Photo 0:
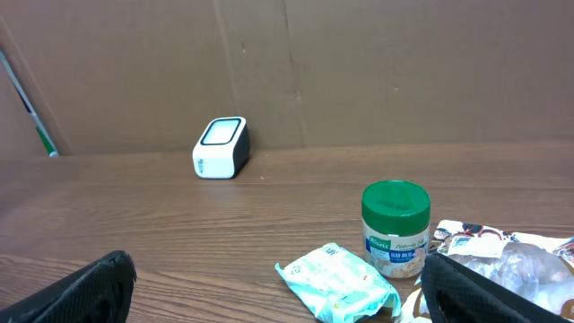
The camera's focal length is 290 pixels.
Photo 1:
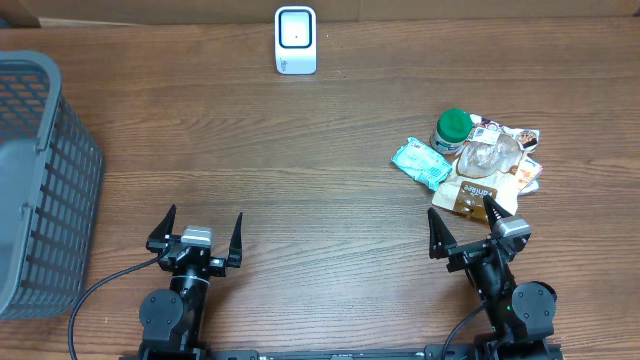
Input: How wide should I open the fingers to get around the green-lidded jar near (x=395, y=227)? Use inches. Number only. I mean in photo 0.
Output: 2.5
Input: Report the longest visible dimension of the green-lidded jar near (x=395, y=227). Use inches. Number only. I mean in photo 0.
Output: 4.0
